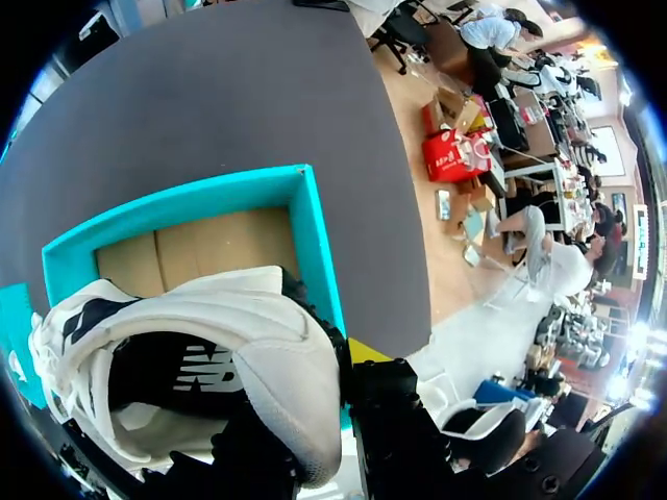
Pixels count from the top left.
is the point at (431, 355) behind the point at (242, 99) depth-wise
Format: JSON Answer: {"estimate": true}
I'd like the distance from the camera to the point at (305, 219). Report lengths in inches. Format: JSON Answer: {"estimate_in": 8.6}
Need depth of the point at (311, 102) from the camera. Report lengths in inches. Format: JSON Answer: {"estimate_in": 12.6}
how far the point at (327, 381) from the point at (311, 102)
Report lengths in inches. Format: JSON Answer: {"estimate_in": 15.8}
What is the distance between the camera and the point at (244, 151) in inches? Format: JSON Answer: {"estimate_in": 11.5}
farther from camera: the point at (484, 215) or the point at (327, 381)? Format: JSON Answer: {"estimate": "point at (484, 215)"}
Please give distance of the point at (431, 355) from the point at (242, 99). Report lengths in inches. Format: JSON Answer: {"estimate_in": 70.7}
Give me the direct distance from the point at (484, 215) to the point at (305, 219). Report lengths in inches. Format: JSON Answer: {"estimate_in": 62.1}
